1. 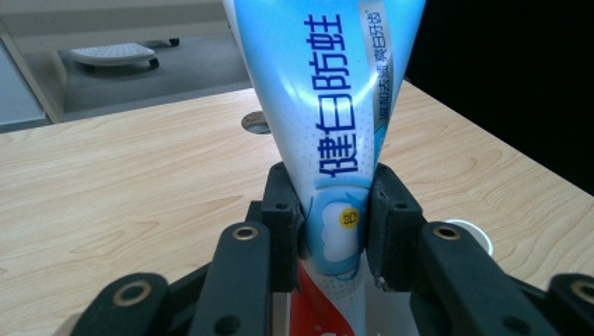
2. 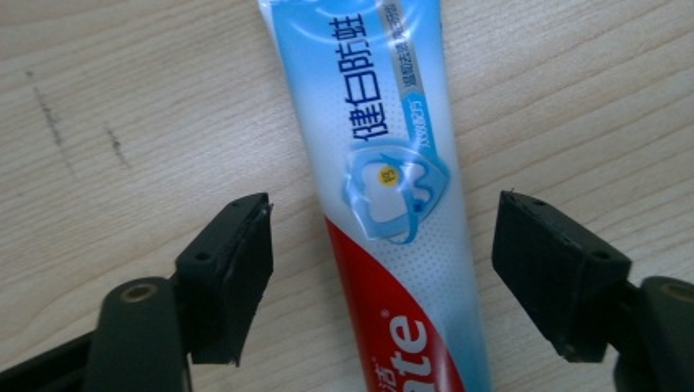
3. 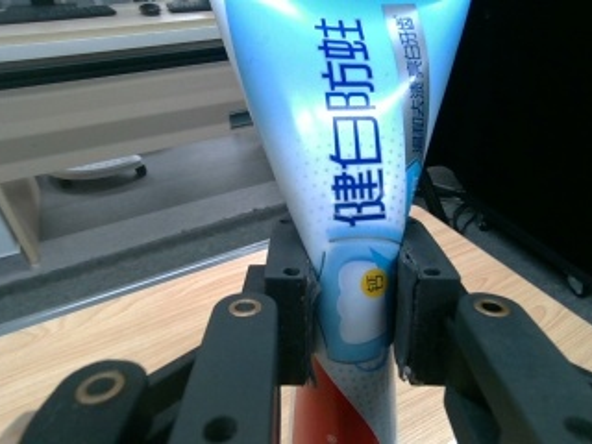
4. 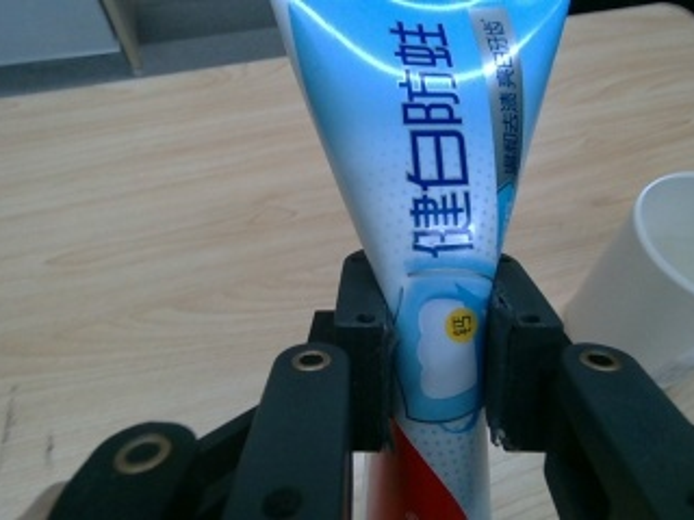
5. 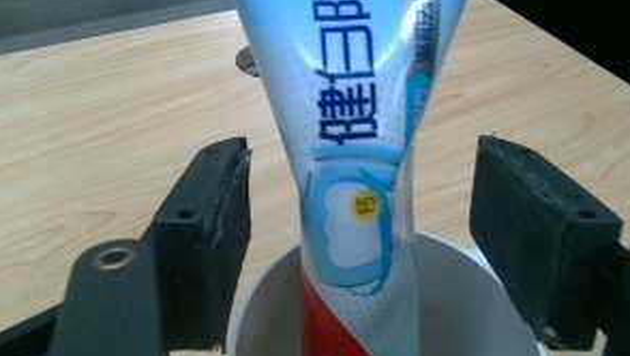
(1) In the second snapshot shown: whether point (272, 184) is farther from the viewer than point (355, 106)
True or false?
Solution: true
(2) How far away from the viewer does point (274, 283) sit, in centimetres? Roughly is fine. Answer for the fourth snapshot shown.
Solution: ~29 centimeters
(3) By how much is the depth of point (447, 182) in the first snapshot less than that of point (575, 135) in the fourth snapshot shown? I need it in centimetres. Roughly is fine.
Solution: 7 centimeters
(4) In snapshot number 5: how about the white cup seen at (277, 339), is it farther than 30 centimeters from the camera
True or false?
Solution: false
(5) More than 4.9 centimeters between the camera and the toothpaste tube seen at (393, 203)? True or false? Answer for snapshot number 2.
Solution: true
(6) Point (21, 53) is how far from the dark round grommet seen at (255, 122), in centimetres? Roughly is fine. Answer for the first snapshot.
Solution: ~126 centimeters
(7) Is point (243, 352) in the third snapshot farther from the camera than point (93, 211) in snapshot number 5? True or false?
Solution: false
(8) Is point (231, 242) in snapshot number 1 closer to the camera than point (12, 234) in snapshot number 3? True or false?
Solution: true
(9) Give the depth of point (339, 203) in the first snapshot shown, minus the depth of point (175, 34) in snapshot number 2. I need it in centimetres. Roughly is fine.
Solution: -4 centimeters
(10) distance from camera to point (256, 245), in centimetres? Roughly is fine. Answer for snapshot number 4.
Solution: ~31 centimeters
